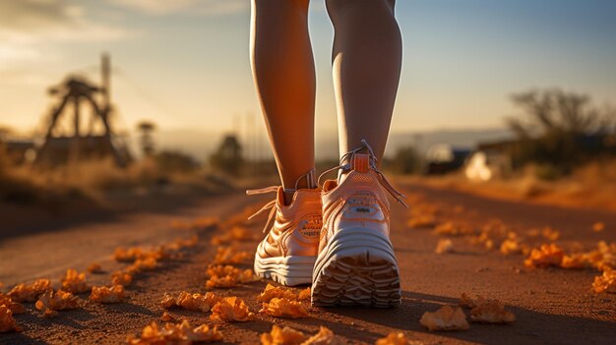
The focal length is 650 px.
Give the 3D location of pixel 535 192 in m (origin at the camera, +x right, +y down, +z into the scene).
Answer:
(6.87, 0.59, 19.62)

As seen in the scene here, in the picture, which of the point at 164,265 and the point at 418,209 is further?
the point at 418,209

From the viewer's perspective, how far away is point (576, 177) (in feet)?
81.5

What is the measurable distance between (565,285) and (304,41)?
1418 mm

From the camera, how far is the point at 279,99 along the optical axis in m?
2.35

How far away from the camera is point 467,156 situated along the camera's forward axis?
7938cm

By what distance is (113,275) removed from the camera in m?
2.83

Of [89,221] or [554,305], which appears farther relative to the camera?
[89,221]

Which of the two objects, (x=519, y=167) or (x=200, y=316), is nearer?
(x=200, y=316)

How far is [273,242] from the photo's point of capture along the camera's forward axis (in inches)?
99.2

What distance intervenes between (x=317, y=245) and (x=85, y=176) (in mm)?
18128

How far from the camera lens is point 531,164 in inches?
1324

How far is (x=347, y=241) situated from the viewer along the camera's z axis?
1866mm

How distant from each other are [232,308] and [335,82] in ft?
2.86

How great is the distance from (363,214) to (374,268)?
0.18 meters

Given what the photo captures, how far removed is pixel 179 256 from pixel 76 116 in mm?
25385

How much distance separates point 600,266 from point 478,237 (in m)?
1.90

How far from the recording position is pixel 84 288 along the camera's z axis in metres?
2.60

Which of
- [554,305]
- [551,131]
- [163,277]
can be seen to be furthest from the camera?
[551,131]

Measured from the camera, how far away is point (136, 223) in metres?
9.92

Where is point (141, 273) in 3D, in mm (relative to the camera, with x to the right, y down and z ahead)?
(-808, 491, 3154)

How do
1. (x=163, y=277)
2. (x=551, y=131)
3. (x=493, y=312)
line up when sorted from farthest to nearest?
(x=551, y=131), (x=163, y=277), (x=493, y=312)

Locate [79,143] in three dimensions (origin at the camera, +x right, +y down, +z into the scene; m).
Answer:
(-9.98, -1.24, 28.39)
